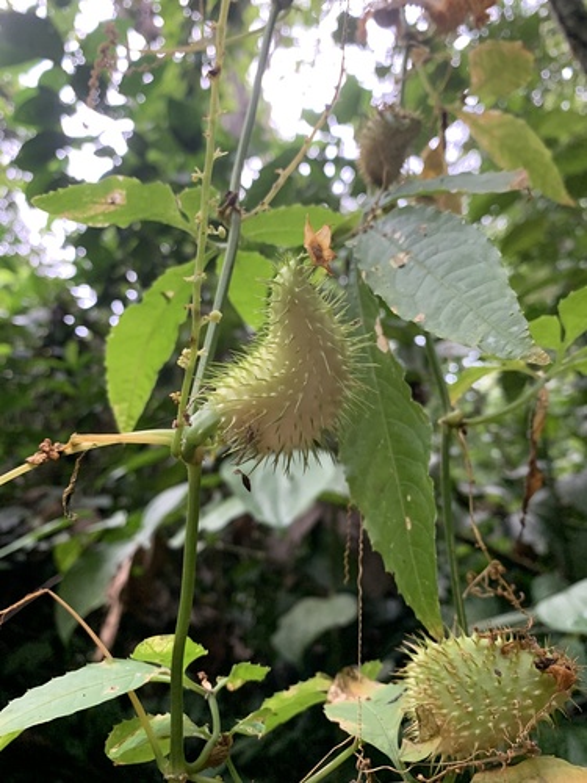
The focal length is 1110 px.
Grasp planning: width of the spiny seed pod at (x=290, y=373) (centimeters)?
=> 2.2 cm
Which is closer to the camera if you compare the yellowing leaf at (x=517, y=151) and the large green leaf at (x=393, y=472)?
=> the large green leaf
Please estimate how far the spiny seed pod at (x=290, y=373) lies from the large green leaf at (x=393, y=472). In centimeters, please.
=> 4.4 cm
